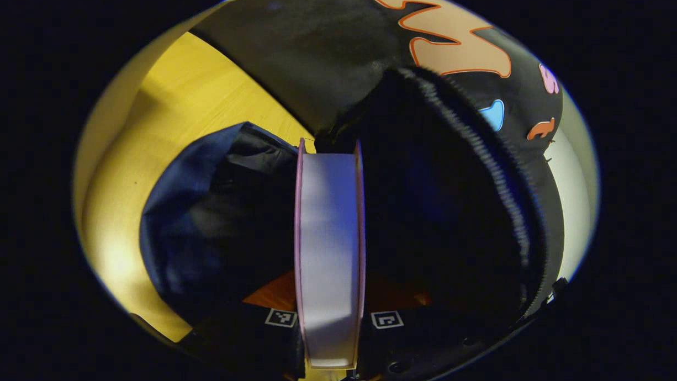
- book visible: yes
